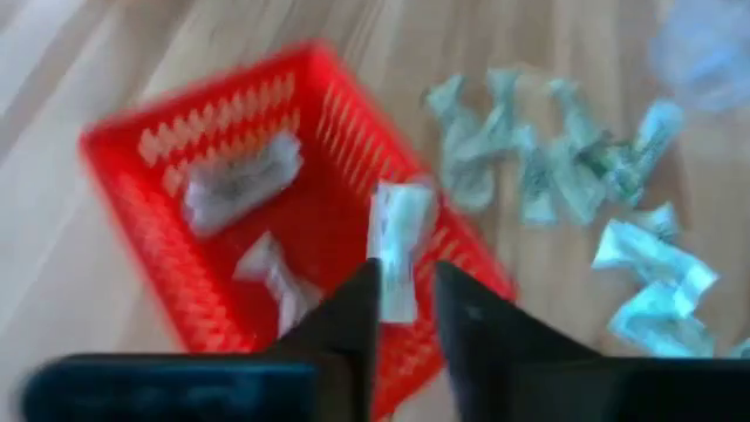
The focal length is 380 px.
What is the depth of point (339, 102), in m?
0.190
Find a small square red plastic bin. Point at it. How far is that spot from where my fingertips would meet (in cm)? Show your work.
Where the fingertips would meet: pixel (413, 281), depth ≈ 11.0 cm
Small square red plastic bin: pixel (295, 94), depth ≈ 19.6 cm
Forward = object depth − fingertip depth = 19.6 − 11.0 = 8.6 cm
Right of the fingertips ≈ -5.3 cm
Down from the fingertips ≈ -8.1 cm
Distance = √(forward² + right² + down²) = √(8.6² + (-5.3)² + (-8.1)²) = 12.9 cm
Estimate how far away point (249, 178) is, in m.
0.197
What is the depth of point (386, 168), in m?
0.182
